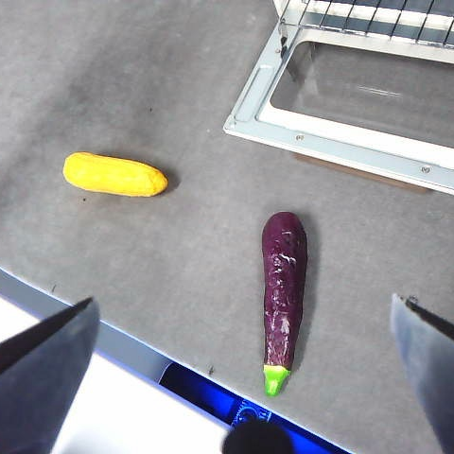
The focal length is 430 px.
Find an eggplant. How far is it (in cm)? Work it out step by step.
Location: (282, 294)
Edges: (284, 212), (284, 382)
Apparent size = 382 - 212 = 170 px
Actual size ≈ 15.8 cm
Depth = focal length × actual size / apparent size = 430 × 15.8 / 170 = 40.0 cm
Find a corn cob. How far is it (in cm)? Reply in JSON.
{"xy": [114, 175], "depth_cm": 47.9}
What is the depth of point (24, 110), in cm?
61.0
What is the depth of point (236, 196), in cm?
47.3
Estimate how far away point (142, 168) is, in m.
0.477
